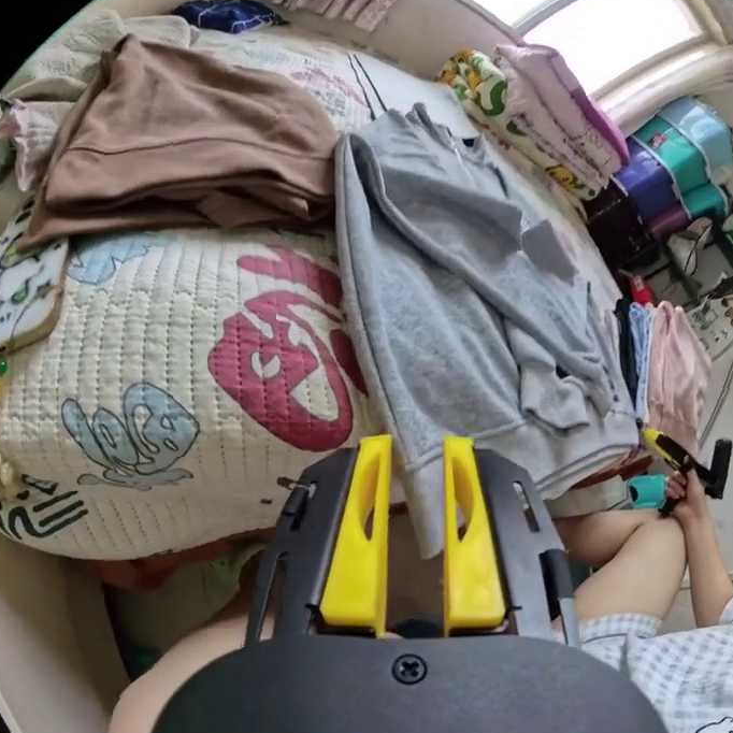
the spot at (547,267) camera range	59.9 cm
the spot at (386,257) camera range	32.6 cm
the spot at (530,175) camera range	123.7 cm
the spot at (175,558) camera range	28.9 cm
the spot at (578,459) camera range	36.1 cm
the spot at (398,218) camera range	34.6 cm
